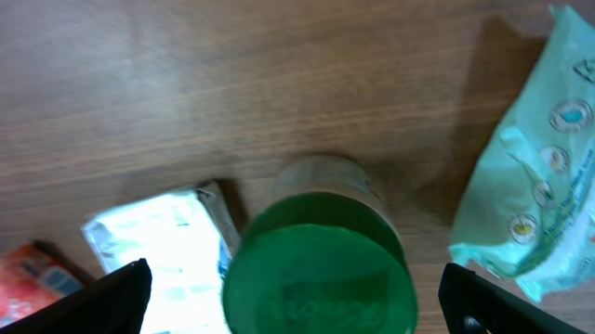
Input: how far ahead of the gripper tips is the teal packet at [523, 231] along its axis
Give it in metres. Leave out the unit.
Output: 0.03
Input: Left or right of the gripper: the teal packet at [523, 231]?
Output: right
